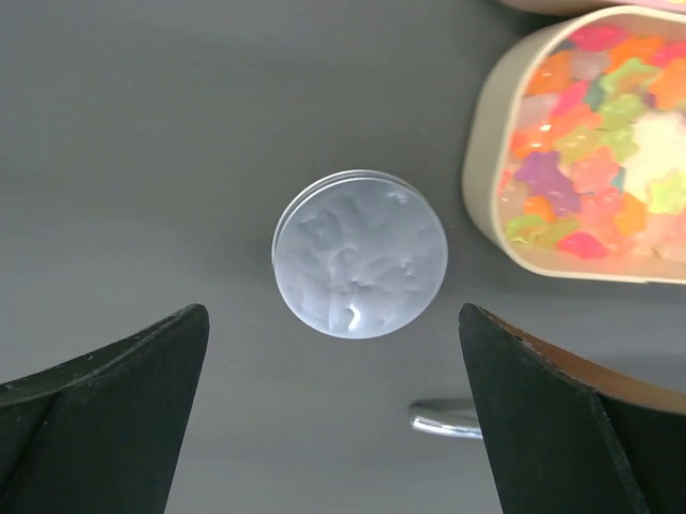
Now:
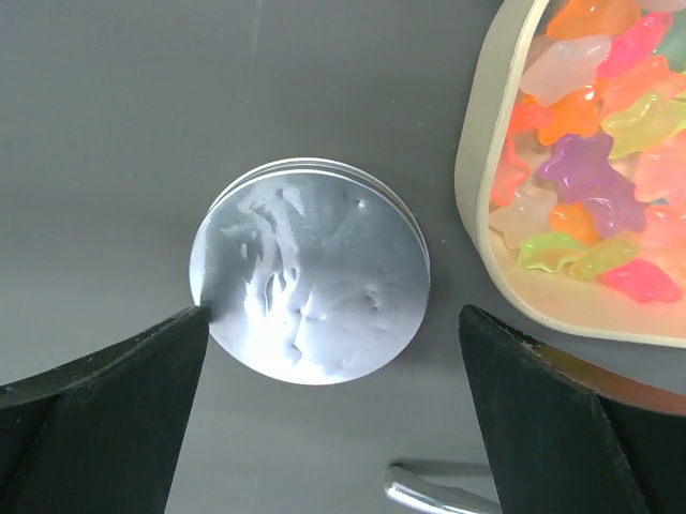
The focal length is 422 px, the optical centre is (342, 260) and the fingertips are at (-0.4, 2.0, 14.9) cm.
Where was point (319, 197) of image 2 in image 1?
[369, 196]
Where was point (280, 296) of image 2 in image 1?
[340, 271]
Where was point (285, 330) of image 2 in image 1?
[343, 297]
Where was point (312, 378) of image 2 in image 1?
[362, 333]
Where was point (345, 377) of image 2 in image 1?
[387, 330]
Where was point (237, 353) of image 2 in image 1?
[307, 318]
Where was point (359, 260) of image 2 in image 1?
[397, 240]
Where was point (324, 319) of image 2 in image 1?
[371, 286]
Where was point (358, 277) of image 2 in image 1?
[396, 253]
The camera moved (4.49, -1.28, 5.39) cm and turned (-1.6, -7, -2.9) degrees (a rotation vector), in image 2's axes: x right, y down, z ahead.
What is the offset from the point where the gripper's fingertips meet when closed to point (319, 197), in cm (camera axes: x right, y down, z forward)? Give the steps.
In image 1: (369, 196)
Lens distortion: small
Corrected for the turn = (369, 196) rotated by (1.6, 7, 2.9) degrees = (425, 186)
Disparity in x = 425 - 319 = 106 px
Pixels from centre = 425 - 342 = 83 px
Depth = (focal length * move right - pixels from centre * move ahead) / disparity = (422 * 4.49 - 83 * 5.39) / 106 = (1894.78 - 447.37) / 106 = 1447.41 / 106 = 13.7 cm
Right of the camera = (x - centre x) * depth / focal length = (319 - 342) * 13.7 / 422 = -0.7 cm
Down from the camera = (y - centre y) * depth / focal length = (197 - 260) * 13.7 / 422 = -2.0 cm
From the fingertips = (right, down, depth) - fingertips = (-0.7, -2.0, 13.7) - (-0.4, 2.0, 14.9) = (-0.3, -4.0, -1.2) cm
Between the fingers? no
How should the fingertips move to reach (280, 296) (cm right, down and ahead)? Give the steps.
In image 1: (340, 271)
Lens distortion: small
Corrected for the turn = (340, 271) rotated by (1.6, 7, 2.9) degrees = (391, 260)
Disparity in x = 391 - 280 = 111 px
Pixels from centre = 391 - 342 = 49 px
Depth = (focal length * move right - pixels from centre * move ahead) / disparity = (422 * 4.49 - 49 * 5.39) / 111 = (1894.78 - 264.11) / 111 = 1630.67 / 111 = 14.7 cm
Right of the camera = (x - centre x) * depth / focal length = (280 - 342) * 14.7 / 422 = -2.2 cm
Down from the camera = (y - centre y) * depth / focal length = (296 - 260) * 14.7 / 422 = 1.3 cm
From the fingertips = (right, down, depth) - fingertips = (-2.2, 1.3, 14.7) - (-0.4, 2.0, 14.9) = (-1.8, -0.7, -0.2) cm
Between the fingers? yes
